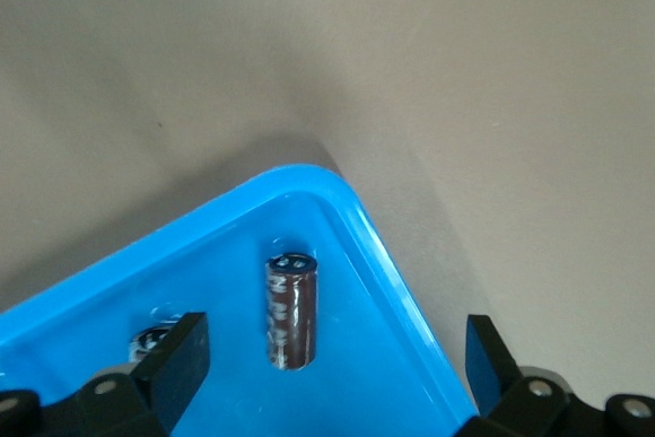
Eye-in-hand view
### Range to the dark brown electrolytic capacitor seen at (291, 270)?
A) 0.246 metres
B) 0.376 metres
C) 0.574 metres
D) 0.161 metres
A

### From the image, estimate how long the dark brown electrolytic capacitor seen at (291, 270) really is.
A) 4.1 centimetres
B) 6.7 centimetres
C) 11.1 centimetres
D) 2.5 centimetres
B

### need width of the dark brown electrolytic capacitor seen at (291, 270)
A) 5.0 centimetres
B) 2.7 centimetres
B

